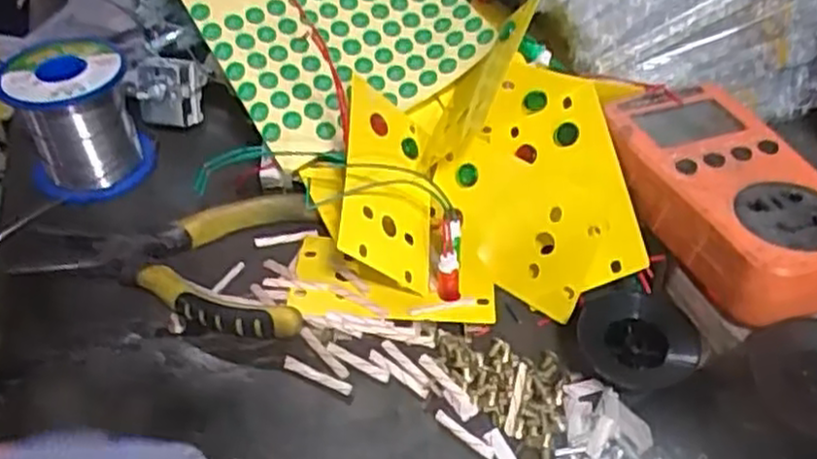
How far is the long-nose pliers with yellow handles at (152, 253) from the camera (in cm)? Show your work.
Edge pixels: (9, 269), (316, 216)
Real size: about 14.9 cm
Size in the image = sqrt((316 - 9)^2 + (269 - 216)^2) = 312 px
Focal length: about 760 px
Depth = focal length * real size / size in the image = 760 * 14.9 / 312 = 36.3 cm
